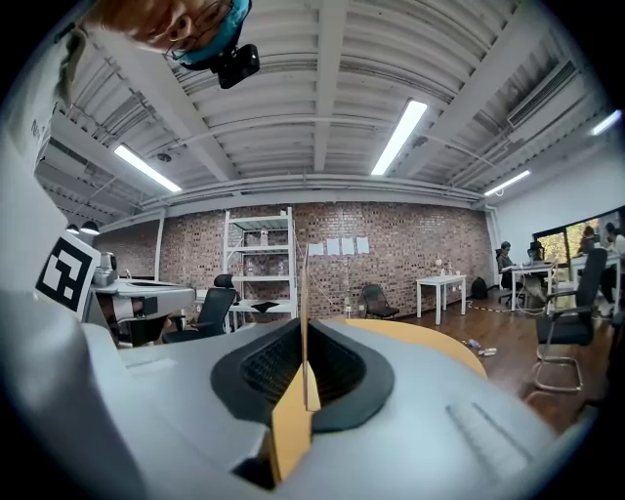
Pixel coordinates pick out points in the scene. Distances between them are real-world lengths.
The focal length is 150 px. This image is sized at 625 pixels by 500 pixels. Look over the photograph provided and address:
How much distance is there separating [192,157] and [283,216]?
6.062 ft

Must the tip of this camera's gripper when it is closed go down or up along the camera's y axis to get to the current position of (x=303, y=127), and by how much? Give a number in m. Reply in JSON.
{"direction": "up", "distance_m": 1.618}

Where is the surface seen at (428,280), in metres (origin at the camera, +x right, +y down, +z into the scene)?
(2.035, 0.590, 2.146)

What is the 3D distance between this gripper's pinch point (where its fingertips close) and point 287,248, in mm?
1815

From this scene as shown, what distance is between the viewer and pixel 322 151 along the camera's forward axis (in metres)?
1.768

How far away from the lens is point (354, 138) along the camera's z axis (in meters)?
1.806

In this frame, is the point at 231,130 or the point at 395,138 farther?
the point at 231,130

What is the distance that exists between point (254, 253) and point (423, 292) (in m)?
3.226

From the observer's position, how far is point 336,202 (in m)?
2.617

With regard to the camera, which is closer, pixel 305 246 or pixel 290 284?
pixel 290 284

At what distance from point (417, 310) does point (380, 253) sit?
1.321 metres

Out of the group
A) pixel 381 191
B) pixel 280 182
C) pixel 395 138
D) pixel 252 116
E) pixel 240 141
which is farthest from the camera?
pixel 381 191

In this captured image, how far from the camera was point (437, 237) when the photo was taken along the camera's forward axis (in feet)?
8.409

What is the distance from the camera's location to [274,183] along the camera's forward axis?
2.259 metres

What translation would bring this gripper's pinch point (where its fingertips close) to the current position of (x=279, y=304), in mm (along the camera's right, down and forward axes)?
(-447, 773, 1914)

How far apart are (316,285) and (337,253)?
642 millimetres

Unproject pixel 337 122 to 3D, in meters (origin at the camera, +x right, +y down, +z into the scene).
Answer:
(0.335, -1.598, 1.551)

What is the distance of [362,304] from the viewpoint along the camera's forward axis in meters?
2.354

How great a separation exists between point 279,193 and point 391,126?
6.620ft

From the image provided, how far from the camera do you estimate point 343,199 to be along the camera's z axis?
260.4cm

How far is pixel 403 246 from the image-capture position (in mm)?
2522

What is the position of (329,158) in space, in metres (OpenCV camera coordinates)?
(0.306, -1.481, 2.251)

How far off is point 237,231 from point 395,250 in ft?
9.498

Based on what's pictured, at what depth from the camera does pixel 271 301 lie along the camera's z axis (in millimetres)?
2221

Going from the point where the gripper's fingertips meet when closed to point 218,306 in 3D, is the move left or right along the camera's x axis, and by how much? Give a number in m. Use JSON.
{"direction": "left", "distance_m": 1.023}

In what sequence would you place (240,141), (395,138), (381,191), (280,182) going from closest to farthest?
1. (395,138)
2. (240,141)
3. (280,182)
4. (381,191)

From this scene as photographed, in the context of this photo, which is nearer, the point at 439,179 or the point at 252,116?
the point at 252,116
